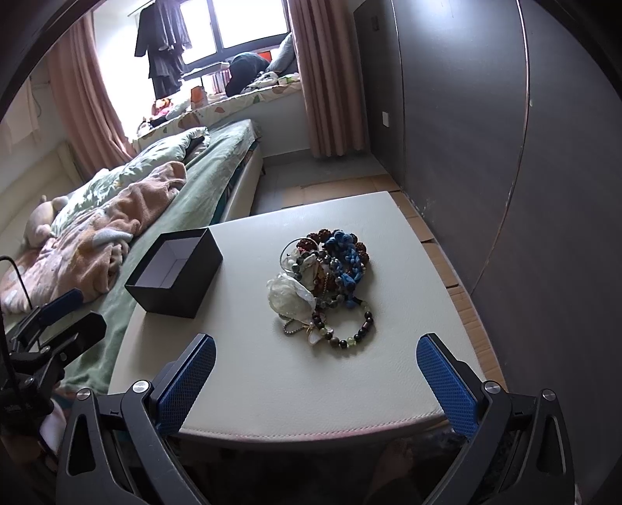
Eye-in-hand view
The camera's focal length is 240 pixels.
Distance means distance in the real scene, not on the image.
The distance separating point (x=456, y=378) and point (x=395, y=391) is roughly 0.13 m.
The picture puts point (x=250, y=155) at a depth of 1.25 m.
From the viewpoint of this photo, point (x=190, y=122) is 1.41 m away.
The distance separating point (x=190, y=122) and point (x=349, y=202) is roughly 1.74 m.
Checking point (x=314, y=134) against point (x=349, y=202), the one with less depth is point (x=349, y=202).
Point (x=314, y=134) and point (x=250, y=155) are 0.51 m apart.
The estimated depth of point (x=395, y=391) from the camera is 0.18 m.
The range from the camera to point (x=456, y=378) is 0.07 m.
